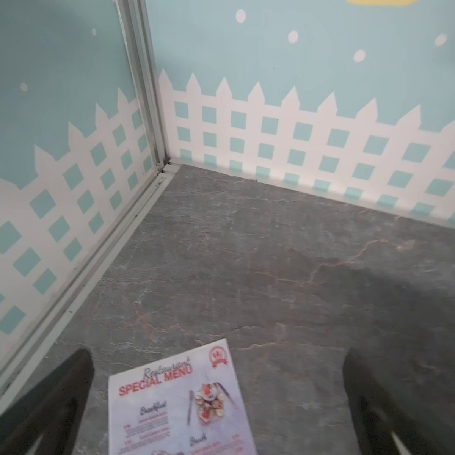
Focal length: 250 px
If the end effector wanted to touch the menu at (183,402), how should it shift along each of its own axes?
1.3 inches to the left; 7.8 inches down; 3.9 inches forward

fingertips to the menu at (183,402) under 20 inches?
yes

